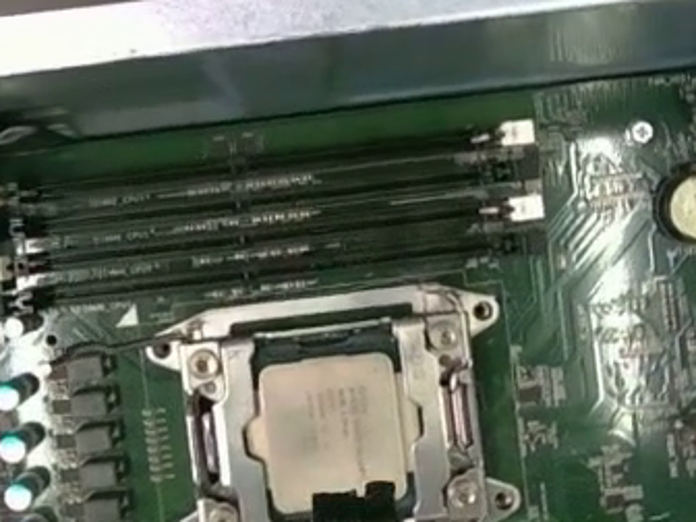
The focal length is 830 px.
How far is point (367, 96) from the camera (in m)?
0.22
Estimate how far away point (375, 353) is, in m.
0.23
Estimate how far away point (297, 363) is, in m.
0.23
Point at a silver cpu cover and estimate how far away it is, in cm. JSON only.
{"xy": [328, 394], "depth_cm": 23.2}
